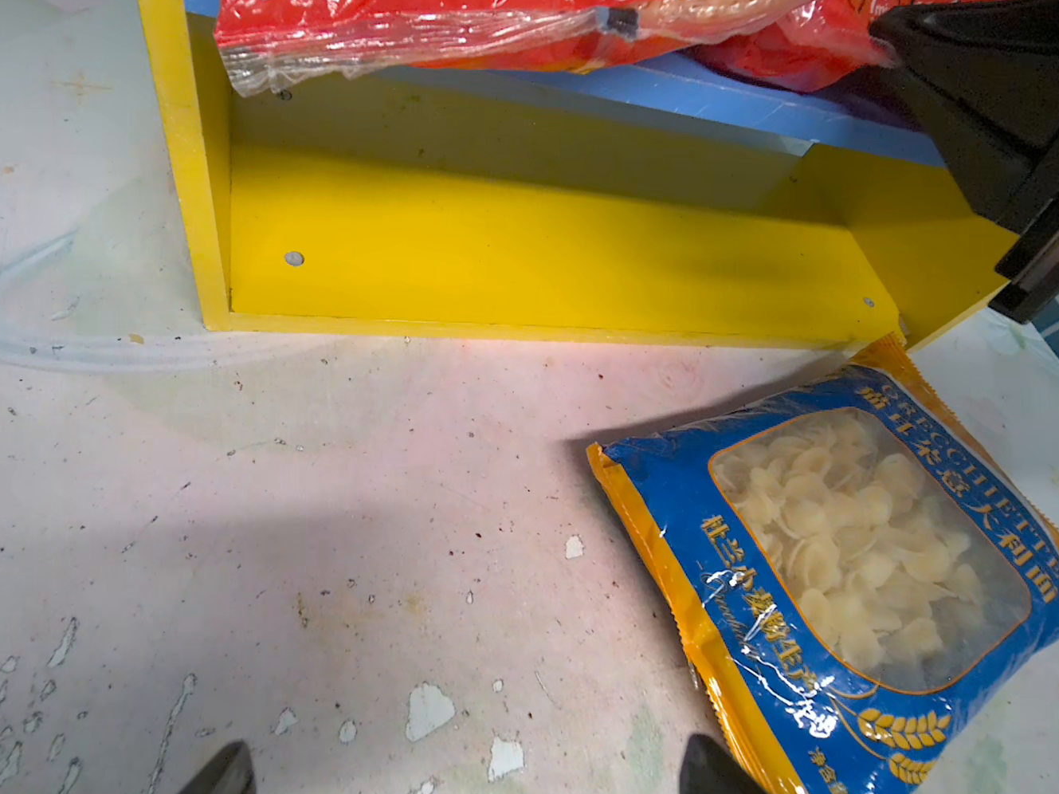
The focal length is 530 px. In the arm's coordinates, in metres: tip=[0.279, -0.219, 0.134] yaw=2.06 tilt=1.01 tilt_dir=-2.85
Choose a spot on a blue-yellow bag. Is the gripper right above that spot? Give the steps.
Blue-yellow bag: pixel (861, 591)
Where the gripper would land: (358, 771)
Gap right in the picture ≈ 0.213 m
Gap up in the picture ≈ 0.063 m
Picture right, in the arm's axes = (cos(yaw), sin(yaw)) = (cos(2.06), sin(2.06)) = (-0.470, 0.883)
Picture up, in the arm's axes = (-sin(yaw), cos(yaw)) = (-0.883, -0.470)
Move = gap right × picture right + gap up × picture up = 0.213 × (-0.470, 0.883) + 0.063 × (-0.883, -0.470) = (-0.156, 0.158) m
Goal = tip + move = (0.279, -0.219) + (-0.156, 0.158) = (0.123, -0.061) m
Distance to move = √((-0.156)² + 0.158²) = 0.222 m
Lined up (within 0.02 m)? 0.222 ≥ 0.02, so no
